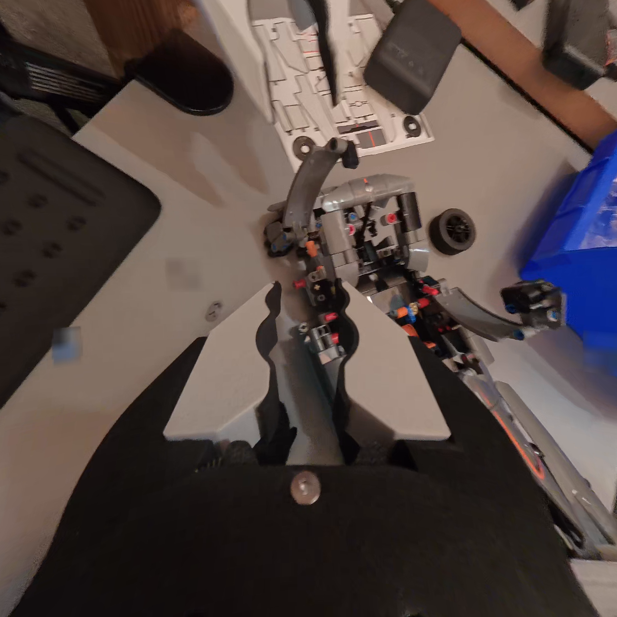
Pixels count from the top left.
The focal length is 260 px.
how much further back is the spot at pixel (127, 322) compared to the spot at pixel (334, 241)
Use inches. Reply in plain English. Roughly 1.0 inches.
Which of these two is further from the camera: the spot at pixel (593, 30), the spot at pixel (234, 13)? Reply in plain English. The spot at pixel (593, 30) sits farther back.
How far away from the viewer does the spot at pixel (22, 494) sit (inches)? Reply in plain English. It's roughly 6.1 inches from the lens.
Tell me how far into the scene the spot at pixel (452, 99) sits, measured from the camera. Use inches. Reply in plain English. 11.3 inches.
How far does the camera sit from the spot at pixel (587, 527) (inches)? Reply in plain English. It's 5.5 inches away.
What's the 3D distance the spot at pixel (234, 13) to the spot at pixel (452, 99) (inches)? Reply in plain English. Around 10.8 inches.
